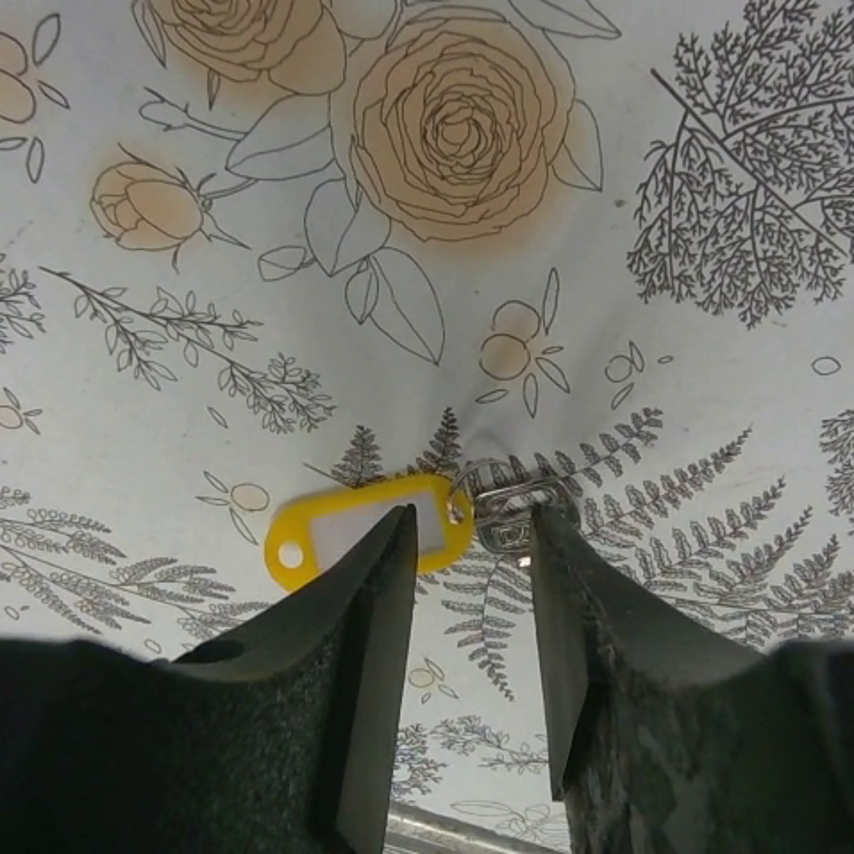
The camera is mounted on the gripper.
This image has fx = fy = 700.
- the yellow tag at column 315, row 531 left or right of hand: Left
